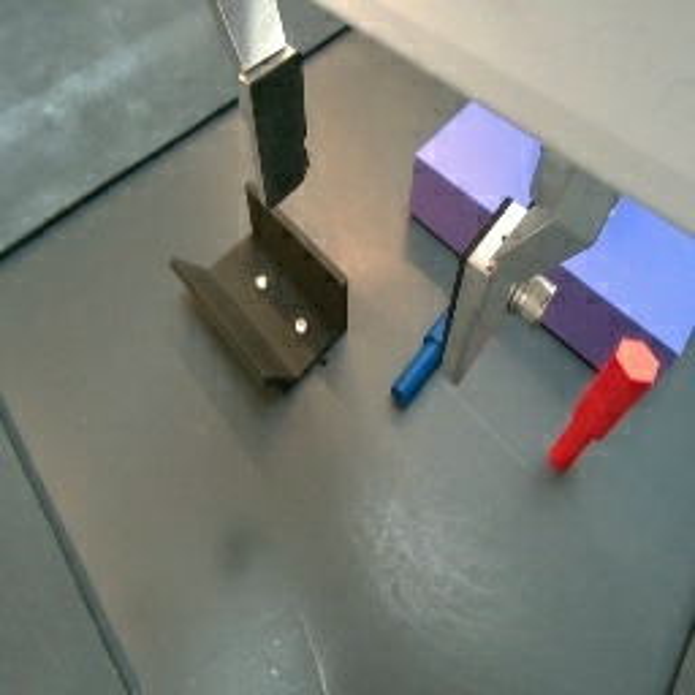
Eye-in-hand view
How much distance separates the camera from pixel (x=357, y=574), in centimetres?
Approx. 27.5 cm.

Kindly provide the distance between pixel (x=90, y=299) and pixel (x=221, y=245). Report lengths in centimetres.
Approx. 11.8 cm.

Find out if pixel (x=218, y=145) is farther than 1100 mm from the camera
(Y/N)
N.

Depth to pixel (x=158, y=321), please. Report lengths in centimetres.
Approx. 36.1 cm.

